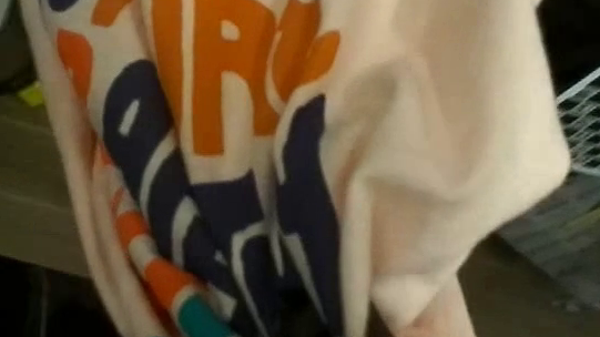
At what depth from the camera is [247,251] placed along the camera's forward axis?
154 millimetres

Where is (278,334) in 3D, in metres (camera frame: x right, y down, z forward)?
(-0.004, 0.031, 0.151)

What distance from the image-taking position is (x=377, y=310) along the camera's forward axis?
15.2cm

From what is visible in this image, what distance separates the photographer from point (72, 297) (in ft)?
8.738

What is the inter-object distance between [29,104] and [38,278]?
5.623 ft

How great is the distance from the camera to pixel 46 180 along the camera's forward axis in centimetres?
112.8

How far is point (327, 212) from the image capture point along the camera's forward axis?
0.486 feet

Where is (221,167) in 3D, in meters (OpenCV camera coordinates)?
(-0.015, 0.000, 0.157)

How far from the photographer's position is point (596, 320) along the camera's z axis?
141.8 centimetres

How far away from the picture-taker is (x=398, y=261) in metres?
0.150

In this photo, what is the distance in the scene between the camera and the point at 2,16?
1.578 ft

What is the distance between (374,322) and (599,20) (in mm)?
672

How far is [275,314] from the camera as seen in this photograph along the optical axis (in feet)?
0.507

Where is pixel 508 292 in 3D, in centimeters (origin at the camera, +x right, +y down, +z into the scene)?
(32.6, 19.9, 134.5)
